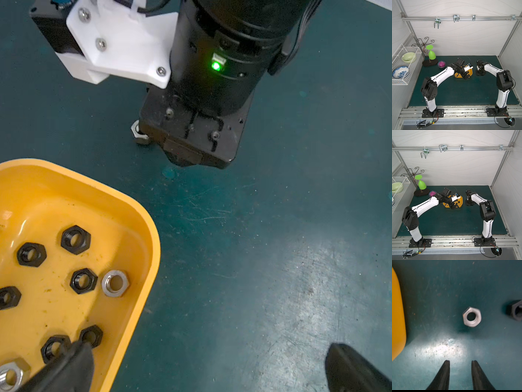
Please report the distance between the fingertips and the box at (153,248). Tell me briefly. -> About 0.116 m from the box at (153,248).
